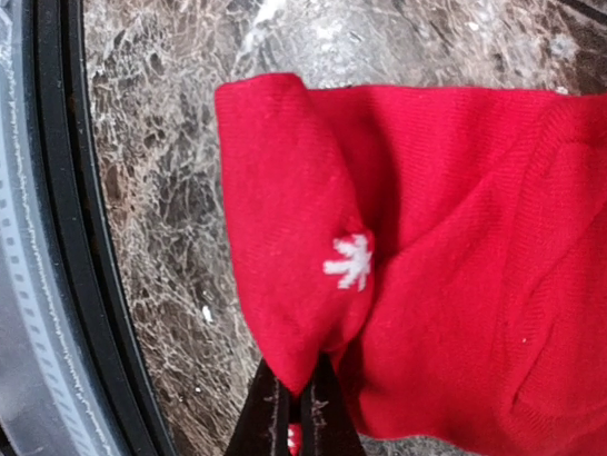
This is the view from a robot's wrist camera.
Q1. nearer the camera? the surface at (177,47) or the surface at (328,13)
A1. the surface at (328,13)

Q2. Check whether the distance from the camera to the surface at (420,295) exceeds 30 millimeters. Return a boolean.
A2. true

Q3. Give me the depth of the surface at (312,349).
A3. roughly 72 millimeters

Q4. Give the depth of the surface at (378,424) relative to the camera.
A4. roughly 80 millimeters

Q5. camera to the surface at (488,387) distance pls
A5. roughly 63 millimeters

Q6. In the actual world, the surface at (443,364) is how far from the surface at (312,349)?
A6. roughly 26 millimeters

